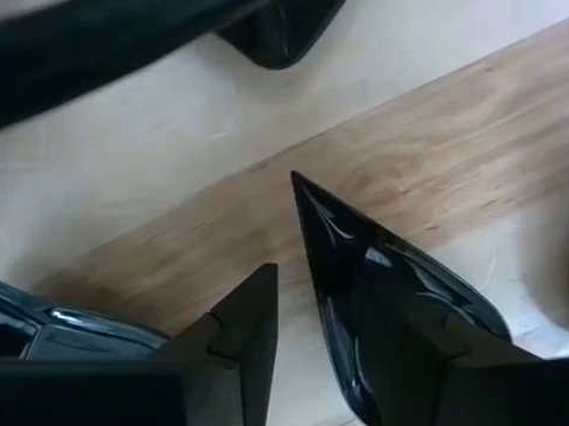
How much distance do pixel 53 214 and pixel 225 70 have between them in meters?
0.061

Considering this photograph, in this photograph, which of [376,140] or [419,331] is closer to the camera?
[419,331]

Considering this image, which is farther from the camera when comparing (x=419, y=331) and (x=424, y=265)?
(x=424, y=265)

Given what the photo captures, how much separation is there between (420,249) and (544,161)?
0.044m

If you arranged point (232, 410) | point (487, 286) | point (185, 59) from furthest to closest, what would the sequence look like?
point (487, 286)
point (185, 59)
point (232, 410)

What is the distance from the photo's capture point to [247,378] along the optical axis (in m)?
0.062

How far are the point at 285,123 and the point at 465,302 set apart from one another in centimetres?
6.8

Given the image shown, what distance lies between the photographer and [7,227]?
0.103 m

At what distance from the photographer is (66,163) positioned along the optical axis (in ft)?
0.330

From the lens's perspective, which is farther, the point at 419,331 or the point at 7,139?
the point at 7,139

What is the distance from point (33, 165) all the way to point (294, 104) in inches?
2.78

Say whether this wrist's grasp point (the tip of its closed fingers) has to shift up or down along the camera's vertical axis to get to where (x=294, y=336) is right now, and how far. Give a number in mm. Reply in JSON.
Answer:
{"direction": "down", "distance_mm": 19}

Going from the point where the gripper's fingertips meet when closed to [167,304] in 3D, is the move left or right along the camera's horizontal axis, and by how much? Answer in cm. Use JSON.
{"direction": "left", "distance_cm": 4.4}

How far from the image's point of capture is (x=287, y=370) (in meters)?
0.125

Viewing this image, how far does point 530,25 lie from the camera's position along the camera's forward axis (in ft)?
0.334

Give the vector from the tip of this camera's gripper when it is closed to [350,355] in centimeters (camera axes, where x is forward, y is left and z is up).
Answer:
(-0.5, -0.8, -1.8)

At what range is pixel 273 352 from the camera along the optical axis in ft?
0.307

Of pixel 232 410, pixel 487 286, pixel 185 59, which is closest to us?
pixel 232 410

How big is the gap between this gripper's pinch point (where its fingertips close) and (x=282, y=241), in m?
0.016

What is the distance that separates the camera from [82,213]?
0.341 feet

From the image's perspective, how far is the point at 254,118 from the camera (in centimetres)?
10.3

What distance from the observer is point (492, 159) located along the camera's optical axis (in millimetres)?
111

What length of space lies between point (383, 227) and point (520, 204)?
0.150 feet

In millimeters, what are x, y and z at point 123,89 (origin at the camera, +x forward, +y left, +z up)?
(98, 41, 32)

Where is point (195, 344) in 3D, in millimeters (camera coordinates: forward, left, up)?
(62, 14, -21)

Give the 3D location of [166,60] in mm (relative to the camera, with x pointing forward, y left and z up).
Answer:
(97, 30, 38)
